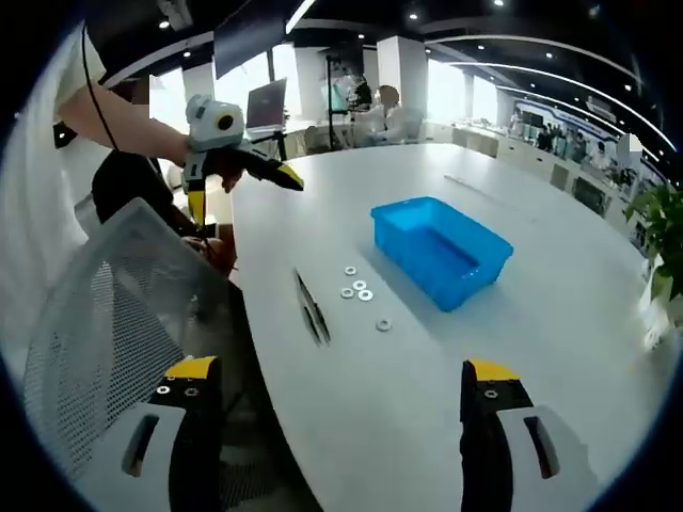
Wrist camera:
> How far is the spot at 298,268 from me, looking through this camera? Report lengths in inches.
Approximately 11.4 in
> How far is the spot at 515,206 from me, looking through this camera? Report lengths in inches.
Approximately 16.8 in
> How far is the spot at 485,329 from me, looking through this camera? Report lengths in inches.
Approximately 7.6 in
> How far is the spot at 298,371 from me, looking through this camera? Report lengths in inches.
Approximately 7.0 in
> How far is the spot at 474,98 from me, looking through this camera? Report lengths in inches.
Approximately 141.2 in
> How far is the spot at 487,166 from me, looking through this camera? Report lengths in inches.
Approximately 27.5 in
